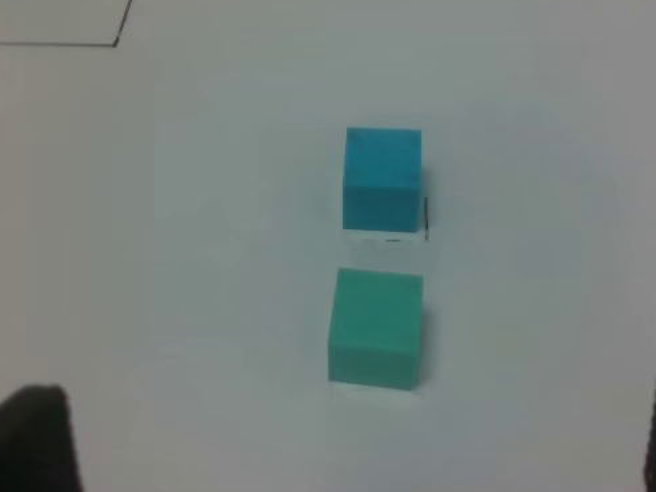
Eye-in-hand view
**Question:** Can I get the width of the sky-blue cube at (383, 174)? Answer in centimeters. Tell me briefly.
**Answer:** The span of the sky-blue cube at (383, 174) from edge to edge is 3.9 cm.

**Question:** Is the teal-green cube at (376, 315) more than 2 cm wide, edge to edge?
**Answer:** Yes

